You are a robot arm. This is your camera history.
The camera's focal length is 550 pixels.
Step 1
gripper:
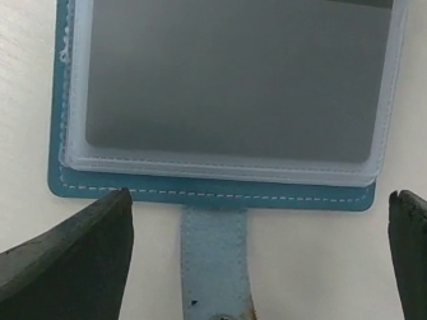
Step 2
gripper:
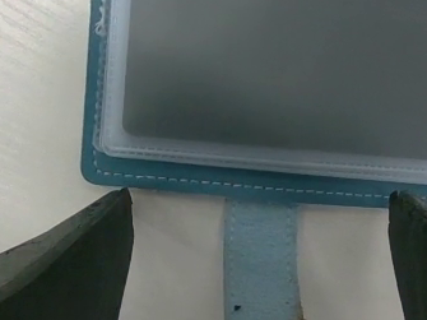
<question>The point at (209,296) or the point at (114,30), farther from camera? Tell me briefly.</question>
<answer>The farther one is the point at (209,296).</answer>
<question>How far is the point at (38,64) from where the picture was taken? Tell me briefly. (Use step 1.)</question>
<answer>161 mm from the camera.</answer>
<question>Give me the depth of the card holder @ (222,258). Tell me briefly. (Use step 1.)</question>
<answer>Estimated at 174 mm.</answer>
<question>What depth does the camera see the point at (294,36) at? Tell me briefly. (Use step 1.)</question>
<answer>About 157 mm from the camera.</answer>
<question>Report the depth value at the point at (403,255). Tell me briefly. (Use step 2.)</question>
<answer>129 mm, roughly.</answer>
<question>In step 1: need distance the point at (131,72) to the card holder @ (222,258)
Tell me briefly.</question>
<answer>64 mm or so.</answer>
